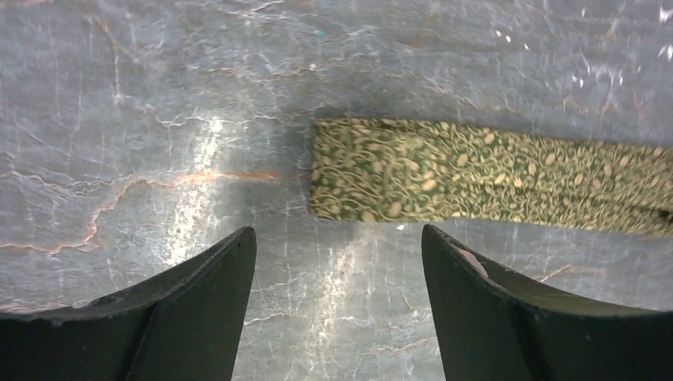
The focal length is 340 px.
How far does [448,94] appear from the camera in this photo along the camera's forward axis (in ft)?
0.67

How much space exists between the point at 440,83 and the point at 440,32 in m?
0.03

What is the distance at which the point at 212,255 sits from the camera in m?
0.11

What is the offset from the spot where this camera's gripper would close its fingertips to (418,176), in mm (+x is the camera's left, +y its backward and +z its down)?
(-39, -15, -26)

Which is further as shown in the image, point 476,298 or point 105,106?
point 105,106

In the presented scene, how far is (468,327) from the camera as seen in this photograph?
0.09 meters

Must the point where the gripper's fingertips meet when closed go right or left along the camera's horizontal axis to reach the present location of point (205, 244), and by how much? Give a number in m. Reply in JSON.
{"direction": "left", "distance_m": 0.073}

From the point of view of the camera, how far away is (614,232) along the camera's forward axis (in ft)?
0.81

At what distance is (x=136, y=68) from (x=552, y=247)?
277 millimetres

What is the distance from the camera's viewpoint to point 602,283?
0.816ft

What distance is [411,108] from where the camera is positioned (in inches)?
7.95

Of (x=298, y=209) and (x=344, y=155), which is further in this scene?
(x=298, y=209)

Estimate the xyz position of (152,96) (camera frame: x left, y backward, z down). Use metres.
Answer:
(0.097, -0.174, -0.049)

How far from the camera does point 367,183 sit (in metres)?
0.16

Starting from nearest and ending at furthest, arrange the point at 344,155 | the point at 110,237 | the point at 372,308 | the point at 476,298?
the point at 476,298 → the point at 344,155 → the point at 110,237 → the point at 372,308

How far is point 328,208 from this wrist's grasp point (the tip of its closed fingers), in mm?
20

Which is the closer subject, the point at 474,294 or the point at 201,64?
the point at 474,294

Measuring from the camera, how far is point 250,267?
0.14 m

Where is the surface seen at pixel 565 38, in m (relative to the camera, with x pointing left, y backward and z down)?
(-0.142, -0.216, -0.097)

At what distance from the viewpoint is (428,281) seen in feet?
0.45

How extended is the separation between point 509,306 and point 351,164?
100 millimetres

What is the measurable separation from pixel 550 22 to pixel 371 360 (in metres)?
0.24

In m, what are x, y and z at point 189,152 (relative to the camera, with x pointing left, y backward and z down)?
(0.081, -0.181, -0.021)

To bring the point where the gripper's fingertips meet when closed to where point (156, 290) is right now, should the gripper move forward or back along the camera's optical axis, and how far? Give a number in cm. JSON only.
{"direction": "back", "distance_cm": 6.7}

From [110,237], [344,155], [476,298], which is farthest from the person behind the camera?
[110,237]

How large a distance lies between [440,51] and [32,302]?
0.854ft
